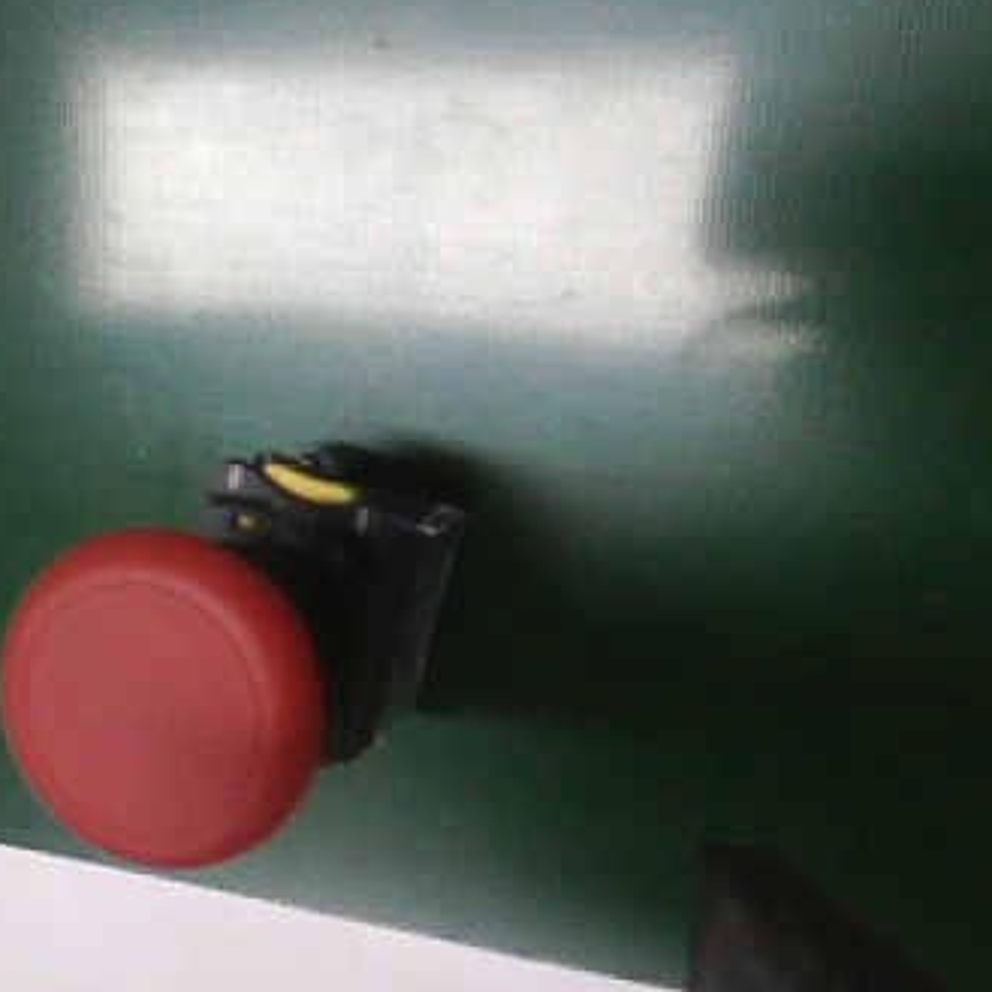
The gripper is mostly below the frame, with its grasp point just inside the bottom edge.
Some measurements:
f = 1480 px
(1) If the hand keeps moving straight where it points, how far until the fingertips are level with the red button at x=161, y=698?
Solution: 0.056 m.
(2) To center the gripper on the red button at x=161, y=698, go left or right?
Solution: Left.
